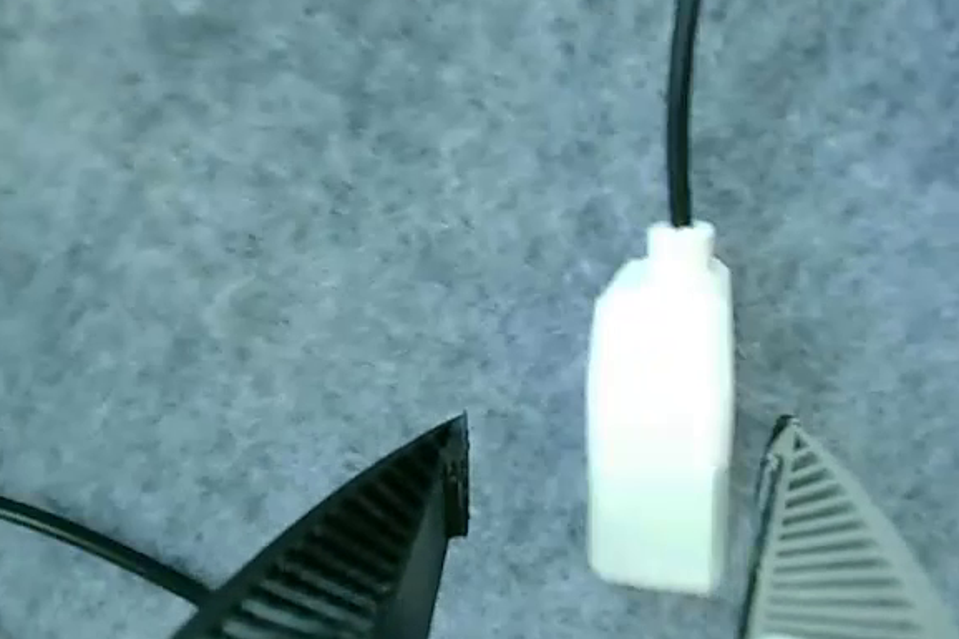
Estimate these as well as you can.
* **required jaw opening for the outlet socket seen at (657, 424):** 2 centimeters
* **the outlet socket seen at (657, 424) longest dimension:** 6 centimeters
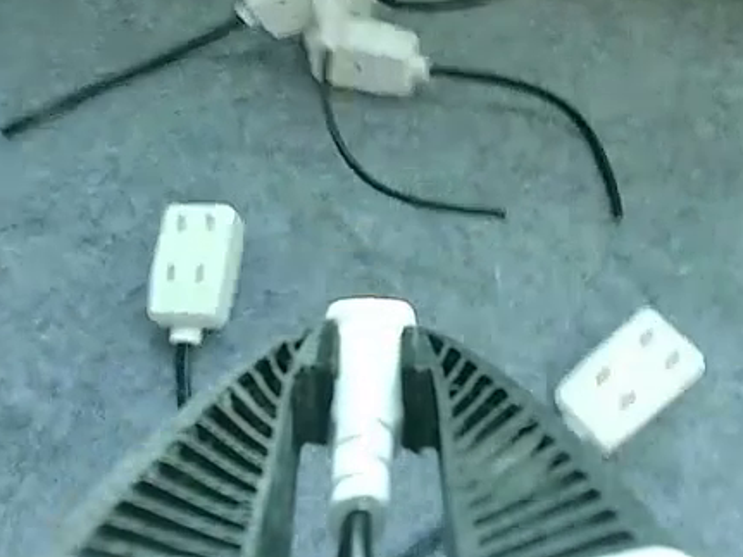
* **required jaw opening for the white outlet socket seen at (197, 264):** 3 centimeters
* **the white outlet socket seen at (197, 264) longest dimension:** 6 centimeters
